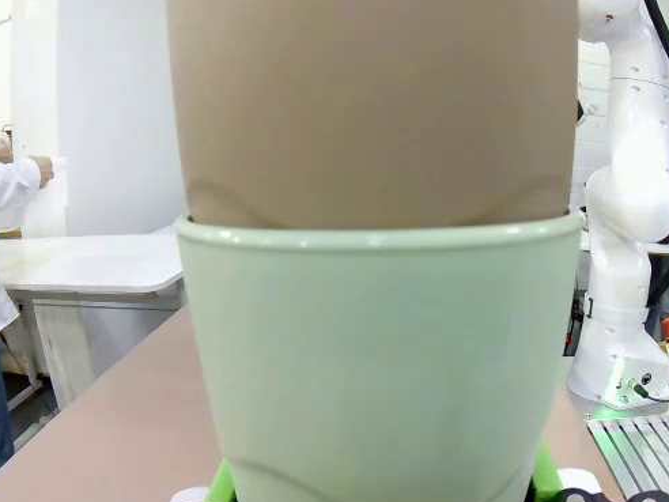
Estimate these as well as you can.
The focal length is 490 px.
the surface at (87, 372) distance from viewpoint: 185.5 cm
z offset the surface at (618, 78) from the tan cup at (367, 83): 59.9 cm
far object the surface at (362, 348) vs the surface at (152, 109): The surface at (152, 109)
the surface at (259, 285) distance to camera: 6.6 cm
